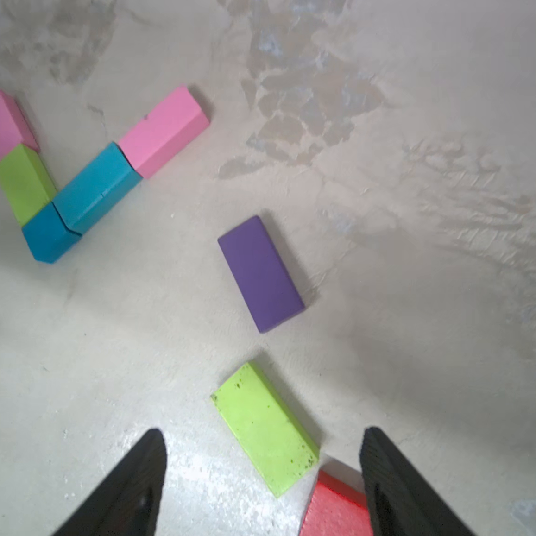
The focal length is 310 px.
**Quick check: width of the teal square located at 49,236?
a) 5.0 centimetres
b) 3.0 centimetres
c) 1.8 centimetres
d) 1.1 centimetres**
b) 3.0 centimetres

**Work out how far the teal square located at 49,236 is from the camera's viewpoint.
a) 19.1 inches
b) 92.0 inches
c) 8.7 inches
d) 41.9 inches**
c) 8.7 inches

